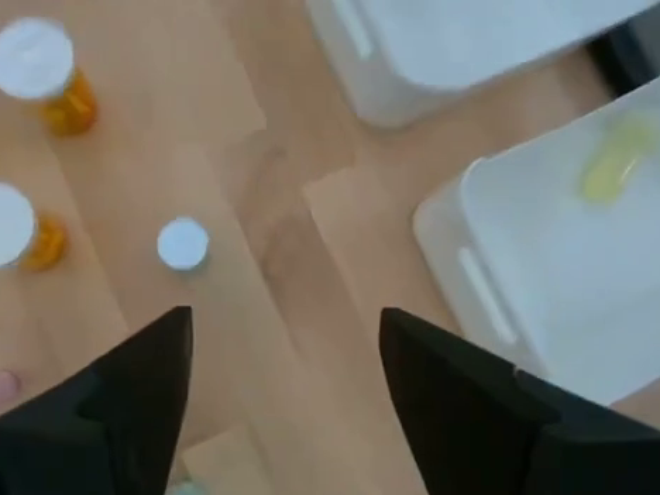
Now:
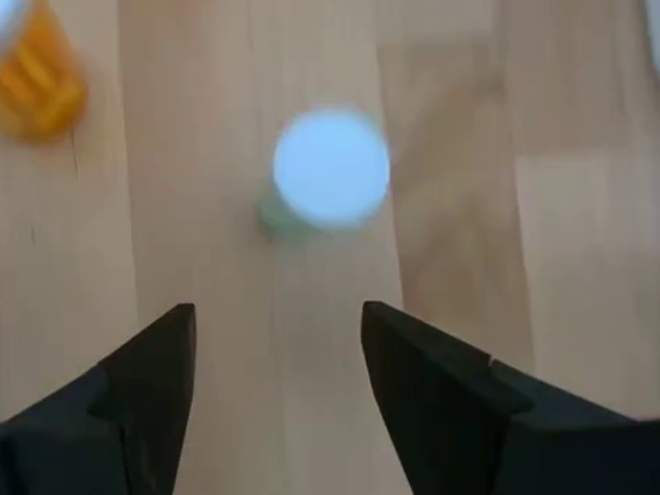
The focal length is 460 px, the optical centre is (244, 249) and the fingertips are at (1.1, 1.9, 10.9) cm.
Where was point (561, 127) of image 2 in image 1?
[321, 161]
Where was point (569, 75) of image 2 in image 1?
[315, 133]
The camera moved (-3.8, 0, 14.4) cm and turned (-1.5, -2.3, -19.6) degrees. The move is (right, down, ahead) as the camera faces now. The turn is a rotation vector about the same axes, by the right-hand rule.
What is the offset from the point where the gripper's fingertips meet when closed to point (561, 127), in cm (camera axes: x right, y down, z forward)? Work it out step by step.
In image 1: (321, 161)
Lens distortion: small
Corrected for the turn = (321, 161) rotated by (1.5, 2.3, 19.6) degrees = (368, 182)
Shift in x = 368 - 561 = -193 px
Pixels from centre = 368 - 244 = 124 px
Depth = (focal length * move right - pixels from centre * move ahead) / shift = (460 * (-3.8) - 124 * 14.4) / (-193) = (-1748 - 1785.6) / (-193) = -3533.6 / (-193) = 18.3 cm
Right of the camera: about 12.8 cm
Down from the camera: about -4.9 cm
Offset = (right, down, depth) - fingertips = (12.8, -4.9, 18.3) - (1.1, 1.9, 10.9) = (11.7, -6.8, 7.4) cm
Between the fingers? no
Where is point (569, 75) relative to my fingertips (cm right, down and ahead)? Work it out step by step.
In image 1: (315, 133)
Lens distortion: small
Corrected for the turn = (315, 133) rotated by (1.5, 2.3, 19.6) degrees = (372, 154)
Shift in x = 372 - 569 = -197 px
Pixels from centre = 372 - 244 = 128 px
Depth = (focal length * move right - pixels from centre * move ahead) / shift = (460 * (-3.8) - 128 * 14.4) / (-197) = (-1748 - 1843.2) / (-197) = -3591.2 / (-197) = 18.2 cm
Right of the camera: about 13.0 cm
Down from the camera: about -7.0 cm
Offset = (right, down, depth) - fingertips = (13.0, -7.0, 18.2) - (1.1, 1.9, 10.9) = (11.9, -8.9, 7.3) cm
Between the fingers? no
